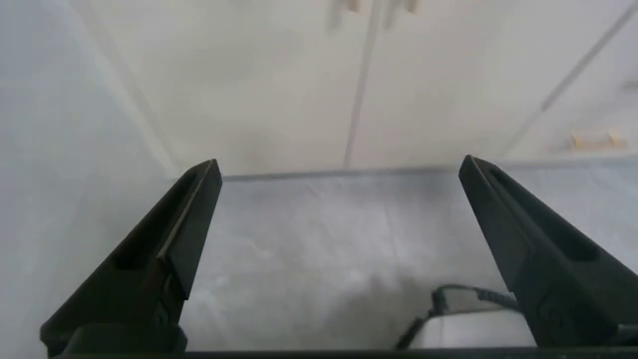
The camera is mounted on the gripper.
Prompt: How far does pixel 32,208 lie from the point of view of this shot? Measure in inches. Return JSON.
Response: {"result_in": 14.6}

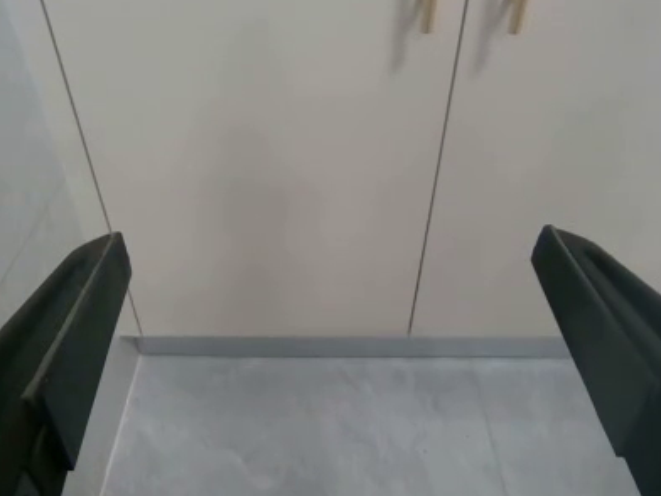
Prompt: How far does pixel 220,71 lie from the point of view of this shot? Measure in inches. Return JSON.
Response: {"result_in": 21.6}

